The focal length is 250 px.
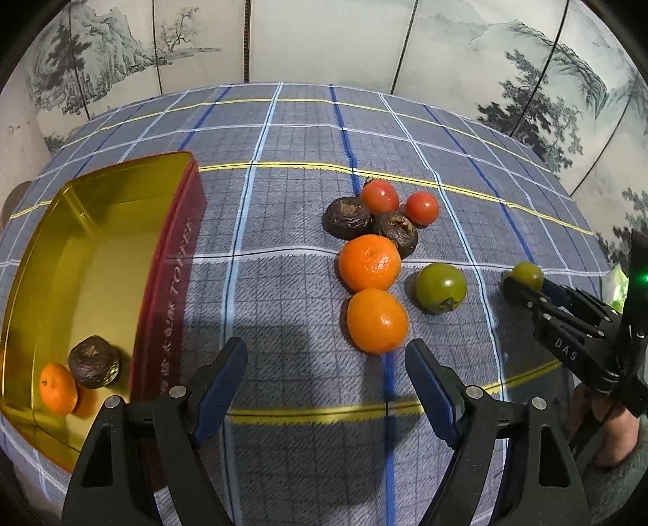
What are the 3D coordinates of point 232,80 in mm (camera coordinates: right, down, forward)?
(-315, -661, 614)

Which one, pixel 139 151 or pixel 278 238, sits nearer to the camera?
pixel 278 238

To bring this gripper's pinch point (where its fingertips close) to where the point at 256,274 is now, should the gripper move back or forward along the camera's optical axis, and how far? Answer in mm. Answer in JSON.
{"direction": "forward", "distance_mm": 35}

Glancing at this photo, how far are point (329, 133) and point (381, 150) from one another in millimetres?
69

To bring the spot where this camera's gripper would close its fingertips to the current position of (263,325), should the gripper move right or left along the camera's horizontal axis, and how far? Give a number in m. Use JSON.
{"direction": "left", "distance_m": 0.038}

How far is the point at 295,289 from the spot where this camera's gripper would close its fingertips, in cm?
4.5

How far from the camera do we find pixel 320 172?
9.18 inches

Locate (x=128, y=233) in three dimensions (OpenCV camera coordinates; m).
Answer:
(-0.175, -0.036, 0.170)

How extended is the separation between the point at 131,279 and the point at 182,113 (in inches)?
12.74

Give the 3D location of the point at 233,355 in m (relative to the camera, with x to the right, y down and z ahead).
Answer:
(-0.038, 0.034, 0.095)

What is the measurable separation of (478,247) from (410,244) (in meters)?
0.095

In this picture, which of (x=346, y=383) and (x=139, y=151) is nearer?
(x=346, y=383)

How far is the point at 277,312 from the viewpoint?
0.154 metres

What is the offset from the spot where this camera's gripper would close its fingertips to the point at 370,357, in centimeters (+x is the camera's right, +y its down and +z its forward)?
(2.8, 1.6, 1.4)

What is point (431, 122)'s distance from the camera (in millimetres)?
370

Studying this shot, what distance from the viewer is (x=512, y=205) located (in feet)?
0.884

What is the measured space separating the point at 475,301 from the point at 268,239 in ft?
0.572

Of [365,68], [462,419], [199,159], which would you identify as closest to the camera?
[462,419]

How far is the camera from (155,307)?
0.106 meters

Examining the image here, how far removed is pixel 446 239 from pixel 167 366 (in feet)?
0.781

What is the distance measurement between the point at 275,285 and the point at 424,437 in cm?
14.0

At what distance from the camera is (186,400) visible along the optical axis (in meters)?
0.065

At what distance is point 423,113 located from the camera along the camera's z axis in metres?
0.391

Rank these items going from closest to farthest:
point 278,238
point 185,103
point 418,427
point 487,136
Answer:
point 418,427
point 278,238
point 185,103
point 487,136

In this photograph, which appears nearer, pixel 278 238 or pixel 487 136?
pixel 278 238

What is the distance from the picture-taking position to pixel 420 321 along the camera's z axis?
6.38 inches

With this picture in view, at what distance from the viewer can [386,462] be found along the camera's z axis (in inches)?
4.35
